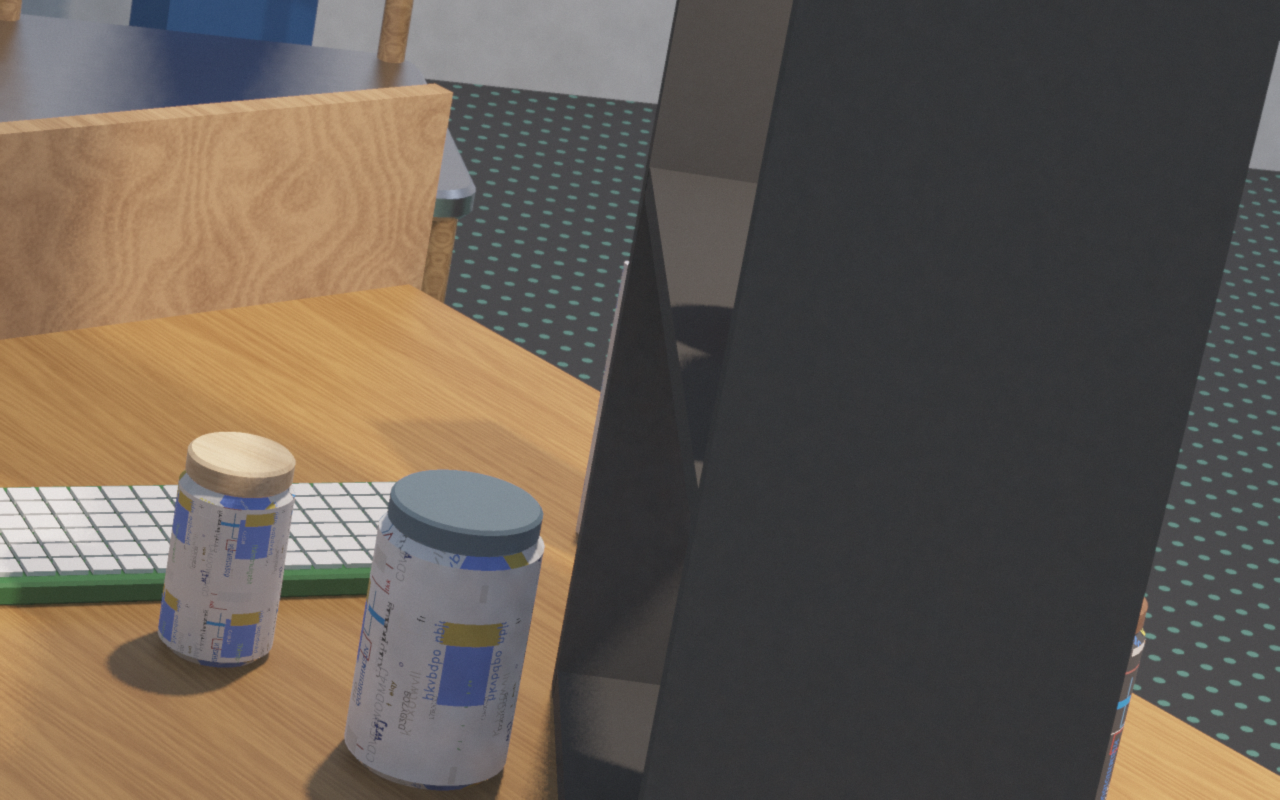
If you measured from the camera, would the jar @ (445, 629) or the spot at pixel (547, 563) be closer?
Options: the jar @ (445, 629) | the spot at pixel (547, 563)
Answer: the jar @ (445, 629)
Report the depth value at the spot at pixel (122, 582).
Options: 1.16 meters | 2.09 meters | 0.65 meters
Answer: 2.09 meters
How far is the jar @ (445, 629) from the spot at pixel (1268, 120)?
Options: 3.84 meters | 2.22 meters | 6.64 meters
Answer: 3.84 meters
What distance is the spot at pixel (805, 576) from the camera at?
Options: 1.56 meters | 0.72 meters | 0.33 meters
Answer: 1.56 meters
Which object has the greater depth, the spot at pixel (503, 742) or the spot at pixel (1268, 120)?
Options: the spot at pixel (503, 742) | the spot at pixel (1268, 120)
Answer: the spot at pixel (1268, 120)
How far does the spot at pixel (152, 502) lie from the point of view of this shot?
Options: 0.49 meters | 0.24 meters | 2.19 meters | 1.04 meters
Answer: 2.19 meters
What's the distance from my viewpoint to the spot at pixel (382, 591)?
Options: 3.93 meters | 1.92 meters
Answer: 1.92 meters
